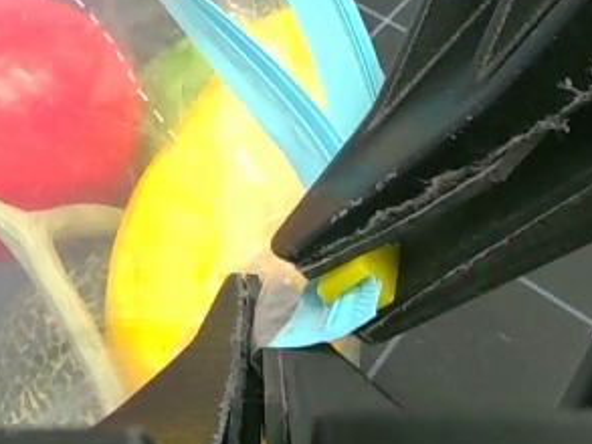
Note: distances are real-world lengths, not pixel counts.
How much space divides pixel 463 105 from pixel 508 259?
2.1 centimetres

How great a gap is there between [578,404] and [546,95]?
10.90 inches

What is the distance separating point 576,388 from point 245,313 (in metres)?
0.256

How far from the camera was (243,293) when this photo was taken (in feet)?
0.455

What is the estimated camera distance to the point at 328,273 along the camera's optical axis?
11.6 centimetres

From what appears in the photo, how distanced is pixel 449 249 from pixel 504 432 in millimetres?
74

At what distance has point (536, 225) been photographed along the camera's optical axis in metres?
0.100

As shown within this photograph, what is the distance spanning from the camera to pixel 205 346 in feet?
0.362

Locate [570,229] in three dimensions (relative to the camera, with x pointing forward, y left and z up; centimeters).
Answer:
(10.0, -3.4, -0.1)

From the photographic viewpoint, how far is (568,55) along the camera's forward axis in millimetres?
89

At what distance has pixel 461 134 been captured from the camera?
9.8cm

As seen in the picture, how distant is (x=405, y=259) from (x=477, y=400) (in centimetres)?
23.9

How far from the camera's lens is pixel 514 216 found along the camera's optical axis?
0.102 metres

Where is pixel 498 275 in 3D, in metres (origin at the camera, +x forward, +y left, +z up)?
(0.106, -0.027, -0.007)

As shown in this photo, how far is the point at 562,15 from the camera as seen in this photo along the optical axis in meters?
0.088

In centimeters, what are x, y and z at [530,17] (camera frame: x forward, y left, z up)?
(10.0, -3.0, 2.6)

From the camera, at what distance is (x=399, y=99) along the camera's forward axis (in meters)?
0.115
